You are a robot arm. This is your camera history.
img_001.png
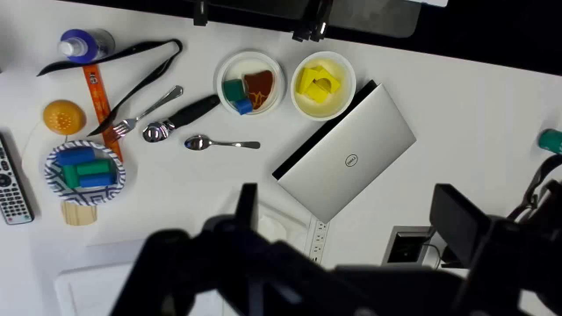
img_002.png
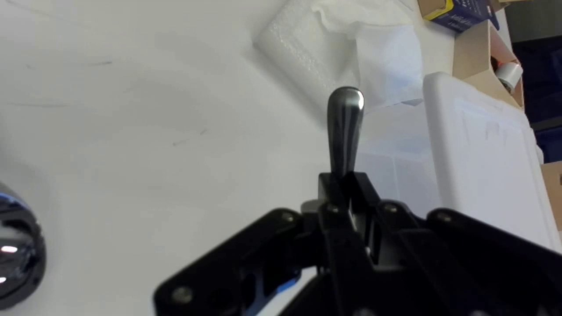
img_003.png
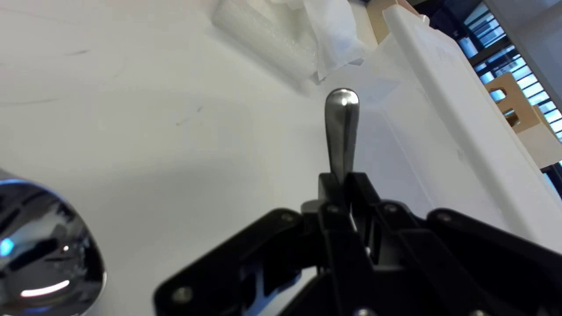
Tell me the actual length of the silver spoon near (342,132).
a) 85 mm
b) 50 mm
b)

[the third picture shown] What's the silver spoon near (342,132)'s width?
16 mm

